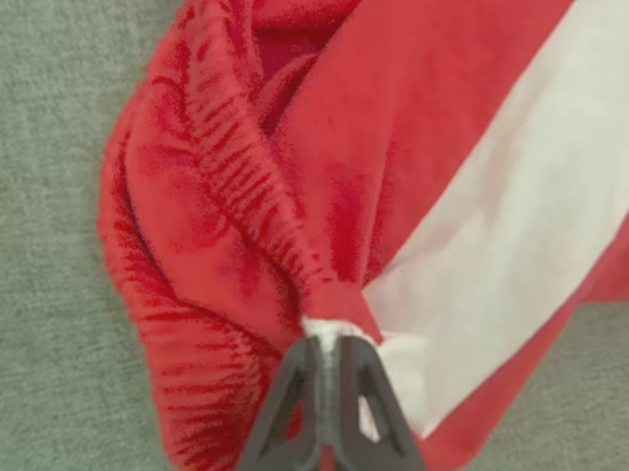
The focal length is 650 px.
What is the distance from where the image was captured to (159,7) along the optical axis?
14.3 centimetres

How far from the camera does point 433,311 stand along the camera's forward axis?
0.126m

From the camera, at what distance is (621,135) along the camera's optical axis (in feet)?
0.438

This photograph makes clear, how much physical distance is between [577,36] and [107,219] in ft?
0.324

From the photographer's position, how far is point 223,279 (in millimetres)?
119

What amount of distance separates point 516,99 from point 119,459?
10.5cm

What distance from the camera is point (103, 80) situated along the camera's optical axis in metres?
0.136

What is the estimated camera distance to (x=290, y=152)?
0.126m

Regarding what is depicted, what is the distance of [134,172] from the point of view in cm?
12.3

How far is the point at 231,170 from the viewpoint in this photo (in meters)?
0.121

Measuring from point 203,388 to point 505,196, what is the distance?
69mm

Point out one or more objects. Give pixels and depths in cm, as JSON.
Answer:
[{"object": "waistband", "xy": [239, 154], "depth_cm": 12.0}]

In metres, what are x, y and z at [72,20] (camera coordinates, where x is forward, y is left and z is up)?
(0.137, 0.048, 0.042)

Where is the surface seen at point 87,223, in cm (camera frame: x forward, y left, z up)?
(12.8, 4.4, 0.2)

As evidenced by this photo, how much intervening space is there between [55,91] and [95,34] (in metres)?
0.015
